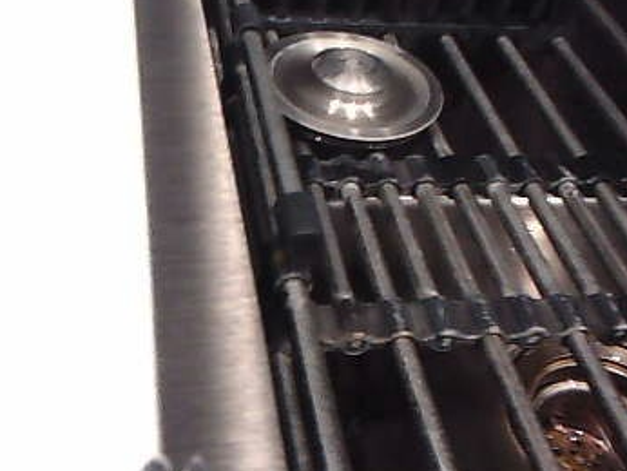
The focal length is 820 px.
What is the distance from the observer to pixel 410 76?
38.3 centimetres

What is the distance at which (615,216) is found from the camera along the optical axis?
1.156ft

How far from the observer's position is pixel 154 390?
0.571ft

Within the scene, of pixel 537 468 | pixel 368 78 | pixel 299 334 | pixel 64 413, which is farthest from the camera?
pixel 368 78

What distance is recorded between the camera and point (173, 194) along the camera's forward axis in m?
0.214

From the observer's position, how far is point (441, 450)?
25.3 cm

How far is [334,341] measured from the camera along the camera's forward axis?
0.279m

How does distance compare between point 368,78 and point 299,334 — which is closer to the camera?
point 299,334

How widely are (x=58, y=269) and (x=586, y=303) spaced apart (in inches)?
7.77

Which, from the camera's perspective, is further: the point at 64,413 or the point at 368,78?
the point at 368,78

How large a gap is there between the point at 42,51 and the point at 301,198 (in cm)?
10.3

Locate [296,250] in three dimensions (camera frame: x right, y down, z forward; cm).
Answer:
(-0.5, 0.4, 22.4)

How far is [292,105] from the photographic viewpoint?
0.352 m

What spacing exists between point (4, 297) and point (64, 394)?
3.1 centimetres

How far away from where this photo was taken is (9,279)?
18.9 cm

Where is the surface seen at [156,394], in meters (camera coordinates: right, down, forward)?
(-0.033, 0.033, 0.173)

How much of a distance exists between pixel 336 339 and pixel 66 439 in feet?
0.424

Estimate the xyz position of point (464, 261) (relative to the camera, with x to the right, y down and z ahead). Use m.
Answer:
(0.057, 0.010, 0.316)

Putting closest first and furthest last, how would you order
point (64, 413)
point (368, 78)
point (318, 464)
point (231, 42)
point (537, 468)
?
point (64, 413)
point (318, 464)
point (537, 468)
point (231, 42)
point (368, 78)

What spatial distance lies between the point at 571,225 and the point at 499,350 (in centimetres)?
9.4

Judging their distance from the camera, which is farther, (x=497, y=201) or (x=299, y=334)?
(x=497, y=201)

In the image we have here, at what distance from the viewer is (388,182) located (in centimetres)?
34.3

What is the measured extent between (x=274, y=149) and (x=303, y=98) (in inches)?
4.60
